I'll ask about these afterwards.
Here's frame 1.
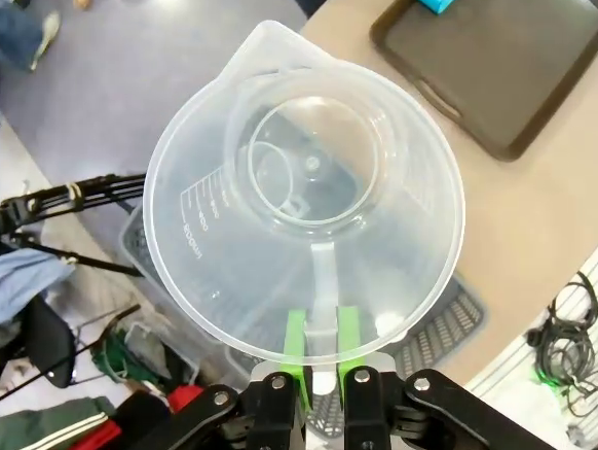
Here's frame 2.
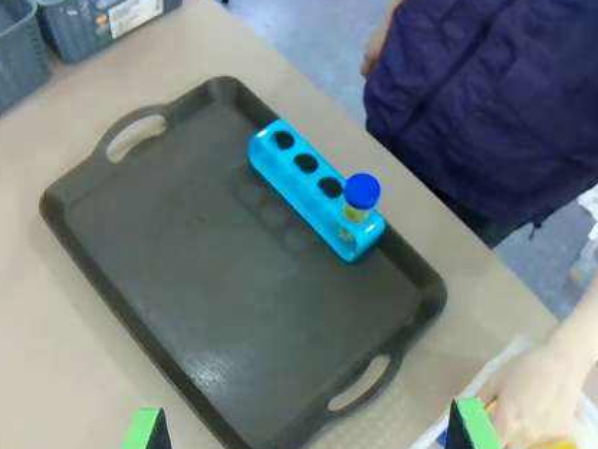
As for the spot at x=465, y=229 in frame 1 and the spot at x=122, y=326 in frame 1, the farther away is the spot at x=122, y=326 in frame 1.
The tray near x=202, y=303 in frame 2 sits 53 cm from the camera.
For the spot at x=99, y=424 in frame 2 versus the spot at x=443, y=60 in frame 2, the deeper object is the spot at x=443, y=60 in frame 2.
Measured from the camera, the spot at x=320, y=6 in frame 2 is 204 cm away.
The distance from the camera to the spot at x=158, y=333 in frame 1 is 160 cm.
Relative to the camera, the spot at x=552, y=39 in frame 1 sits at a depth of 44 cm.
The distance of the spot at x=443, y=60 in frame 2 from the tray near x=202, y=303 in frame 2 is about 39 cm.
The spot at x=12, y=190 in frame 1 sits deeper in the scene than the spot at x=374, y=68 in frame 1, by 135 cm.
